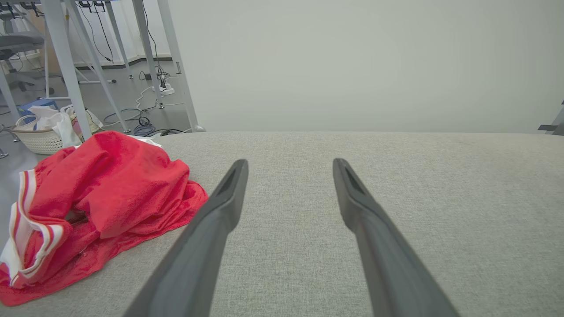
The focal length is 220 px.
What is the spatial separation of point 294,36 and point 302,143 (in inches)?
12.80

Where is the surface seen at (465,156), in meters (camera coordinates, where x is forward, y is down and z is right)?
(0.368, 0.010, 0.323)

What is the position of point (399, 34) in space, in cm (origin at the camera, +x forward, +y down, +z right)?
(54.0, -29.8, 30.2)

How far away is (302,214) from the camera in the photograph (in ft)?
0.88

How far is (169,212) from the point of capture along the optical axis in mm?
257

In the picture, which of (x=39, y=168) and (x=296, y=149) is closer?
(x=39, y=168)

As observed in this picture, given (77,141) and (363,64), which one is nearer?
(363,64)

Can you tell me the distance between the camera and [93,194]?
0.21 m

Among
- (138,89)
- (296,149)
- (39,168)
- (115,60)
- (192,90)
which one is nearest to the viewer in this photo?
(39,168)

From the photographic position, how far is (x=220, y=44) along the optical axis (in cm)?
58.8

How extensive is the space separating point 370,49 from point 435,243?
505 mm

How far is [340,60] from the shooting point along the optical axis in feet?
1.93

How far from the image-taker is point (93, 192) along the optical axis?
0.693 ft

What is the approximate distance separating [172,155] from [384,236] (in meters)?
0.40

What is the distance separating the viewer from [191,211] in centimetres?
26.3

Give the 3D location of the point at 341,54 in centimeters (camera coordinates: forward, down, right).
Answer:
(57.8, -26.1, 16.3)

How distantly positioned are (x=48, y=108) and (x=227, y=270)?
1.45 meters

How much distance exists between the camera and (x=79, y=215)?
23.7 cm

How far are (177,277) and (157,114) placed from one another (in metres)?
1.65

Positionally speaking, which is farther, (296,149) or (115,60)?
(115,60)

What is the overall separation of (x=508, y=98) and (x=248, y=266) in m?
0.85

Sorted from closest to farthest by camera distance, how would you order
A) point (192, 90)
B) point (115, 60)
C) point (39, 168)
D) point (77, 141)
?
point (39, 168) → point (192, 90) → point (77, 141) → point (115, 60)

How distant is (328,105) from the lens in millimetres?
664
